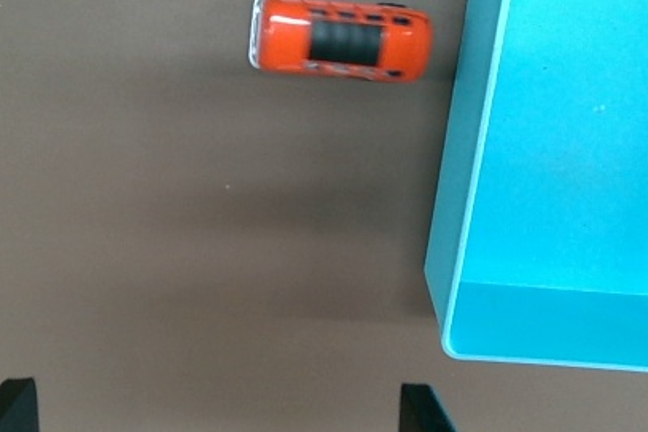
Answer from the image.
Does reaching the blue box at (602, 223) mean moving the hand left or right?
=> Right, as far as I can tell.
Would the gripper still be short of the blue box at (602, 223) after advancing 0.6 m in the direction it points?
=> No.
